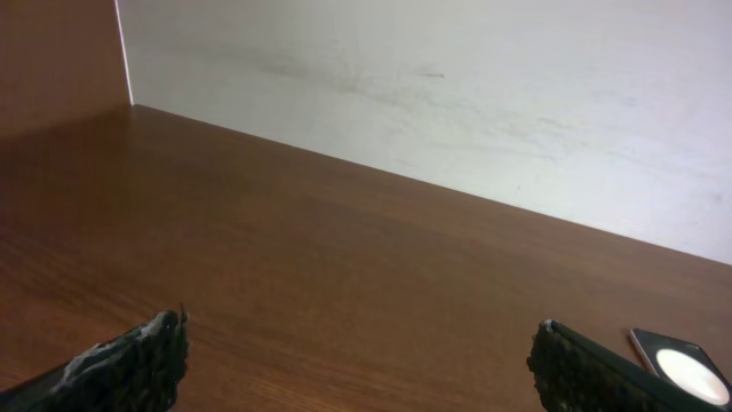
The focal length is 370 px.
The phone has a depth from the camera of 35.8 centimetres.
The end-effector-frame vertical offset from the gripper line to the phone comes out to 22.1 centimetres down.
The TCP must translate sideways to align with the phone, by 30.6 centimetres to the right.
